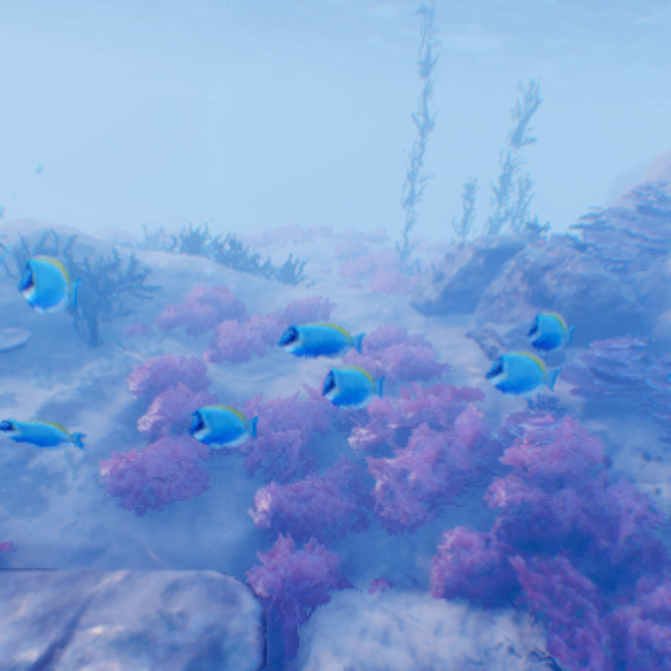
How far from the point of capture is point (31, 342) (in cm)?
1150

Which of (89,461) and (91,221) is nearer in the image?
(89,461)

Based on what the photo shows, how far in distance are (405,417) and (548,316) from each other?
4692 millimetres

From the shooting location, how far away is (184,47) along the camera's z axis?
52.1 metres

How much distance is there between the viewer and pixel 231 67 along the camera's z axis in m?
60.1

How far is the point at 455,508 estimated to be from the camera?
958 cm

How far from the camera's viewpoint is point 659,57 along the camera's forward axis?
1628 inches

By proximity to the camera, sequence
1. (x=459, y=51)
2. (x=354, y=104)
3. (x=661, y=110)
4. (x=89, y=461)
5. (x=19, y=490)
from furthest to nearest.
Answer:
(x=354, y=104)
(x=661, y=110)
(x=459, y=51)
(x=89, y=461)
(x=19, y=490)

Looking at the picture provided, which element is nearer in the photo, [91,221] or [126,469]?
[126,469]

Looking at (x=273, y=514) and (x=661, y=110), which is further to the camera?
(x=661, y=110)

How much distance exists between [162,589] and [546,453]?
565 cm

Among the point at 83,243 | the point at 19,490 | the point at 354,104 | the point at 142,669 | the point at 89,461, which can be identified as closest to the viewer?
the point at 142,669

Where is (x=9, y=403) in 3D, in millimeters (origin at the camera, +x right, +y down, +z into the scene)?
(-5204, 1125, 9964)

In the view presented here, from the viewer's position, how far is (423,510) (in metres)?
9.38

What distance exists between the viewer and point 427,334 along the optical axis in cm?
1547

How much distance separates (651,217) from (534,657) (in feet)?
35.6

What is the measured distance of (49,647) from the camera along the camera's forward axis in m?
5.59

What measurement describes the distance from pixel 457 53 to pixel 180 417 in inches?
1619

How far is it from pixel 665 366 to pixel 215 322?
856 centimetres

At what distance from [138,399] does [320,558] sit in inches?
176

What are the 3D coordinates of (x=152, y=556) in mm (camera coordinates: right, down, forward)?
(-2515, 3051, 8315)

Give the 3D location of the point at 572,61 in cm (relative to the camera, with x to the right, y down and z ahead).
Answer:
(1440, -1612, 4467)

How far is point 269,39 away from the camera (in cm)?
4611
